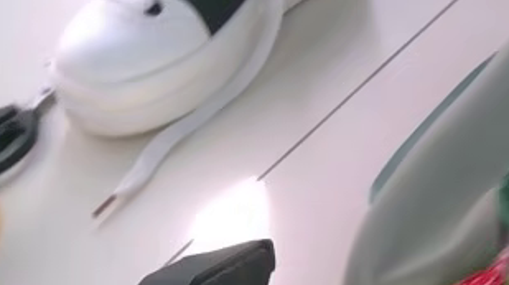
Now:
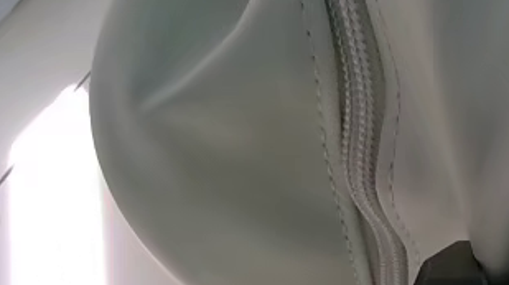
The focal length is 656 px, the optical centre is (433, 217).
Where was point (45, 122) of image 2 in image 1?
[225, 207]
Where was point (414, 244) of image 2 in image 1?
out of view
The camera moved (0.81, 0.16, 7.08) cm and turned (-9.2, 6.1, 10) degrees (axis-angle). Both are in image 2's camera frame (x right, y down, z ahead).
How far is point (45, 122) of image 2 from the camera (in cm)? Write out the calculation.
Match in image 1: (225, 207)
Lens distortion: too large to triangulate
Estimated depth ≈ 28.6 cm
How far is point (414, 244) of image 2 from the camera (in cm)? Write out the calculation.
Match in image 1: out of view, so can't triangulate
Estimated depth ≈ 11.4 cm
